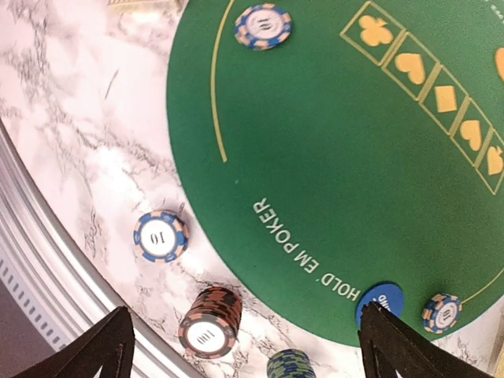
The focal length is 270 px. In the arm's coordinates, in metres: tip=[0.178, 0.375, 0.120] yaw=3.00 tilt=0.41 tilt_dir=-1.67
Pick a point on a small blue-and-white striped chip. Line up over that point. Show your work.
Small blue-and-white striped chip: pixel (441, 313)
Going straight down, the gripper lands at: (249, 249)
Error right in the image ~ 0.179 m
Error up in the image ~ -0.070 m
Image right, in the arm's axes = (cos(yaw), sin(yaw)) = (cos(3.00), sin(3.00)) = (-0.990, 0.141)
Image up, in the arm's axes = (-sin(yaw), cos(yaw)) = (-0.141, -0.990)
Move = error right * image right + error up * image up = 0.179 * (-0.990, 0.141) + (-0.070) * (-0.141, -0.990) = (-0.167, 0.095) m
Goal = tip + move = (0.178, 0.375) + (-0.167, 0.095) = (0.011, 0.470) m
Distance to move = sqrt((-0.167)**2 + 0.095**2) = 0.192 m
Lined up before the move (within 0.02 m)? 0.192 >= 0.02, so no
